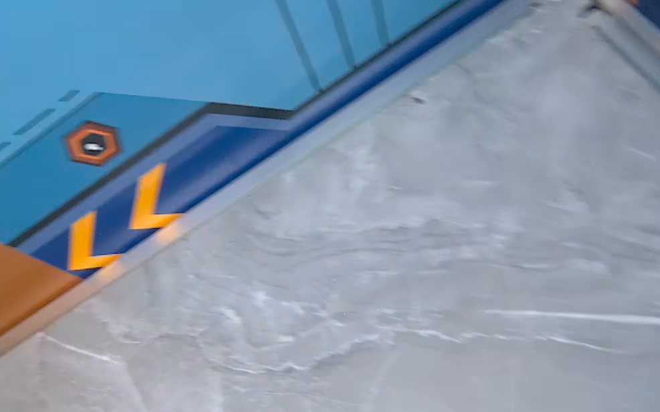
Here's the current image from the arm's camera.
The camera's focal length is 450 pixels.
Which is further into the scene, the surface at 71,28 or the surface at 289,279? the surface at 289,279
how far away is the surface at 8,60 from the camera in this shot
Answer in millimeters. about 304 millimetres
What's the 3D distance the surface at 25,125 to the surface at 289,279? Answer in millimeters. about 236 millimetres
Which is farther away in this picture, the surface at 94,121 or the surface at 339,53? the surface at 339,53
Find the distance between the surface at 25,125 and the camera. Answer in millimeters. about 340 millimetres
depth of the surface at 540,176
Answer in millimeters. about 376 millimetres
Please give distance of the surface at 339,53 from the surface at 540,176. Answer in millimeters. about 200 millimetres
